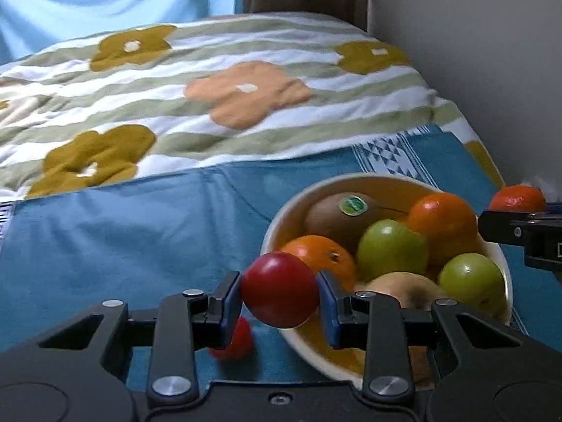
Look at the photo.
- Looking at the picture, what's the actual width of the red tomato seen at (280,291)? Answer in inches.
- About 1.2 inches, judging by the image.
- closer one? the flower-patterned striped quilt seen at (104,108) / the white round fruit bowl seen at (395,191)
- The closer one is the white round fruit bowl.
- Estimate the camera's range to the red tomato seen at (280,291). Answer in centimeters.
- It's 13.3 centimeters away.
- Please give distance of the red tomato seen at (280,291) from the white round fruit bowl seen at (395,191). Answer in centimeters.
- 22.5 centimeters or so.
